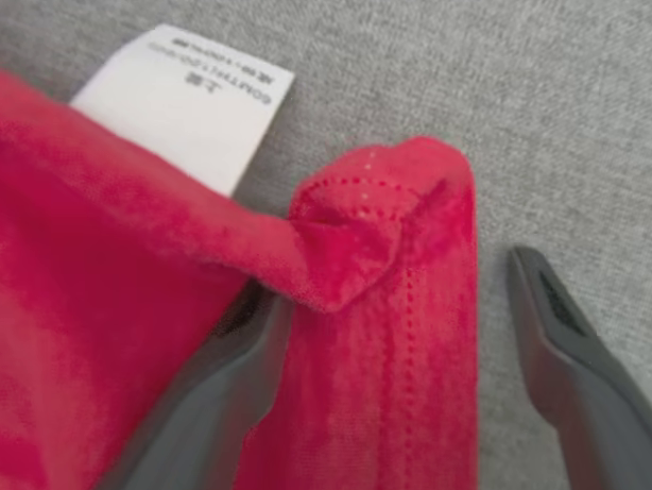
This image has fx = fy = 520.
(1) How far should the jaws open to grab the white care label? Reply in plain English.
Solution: Around 3.2 cm, I'd say.
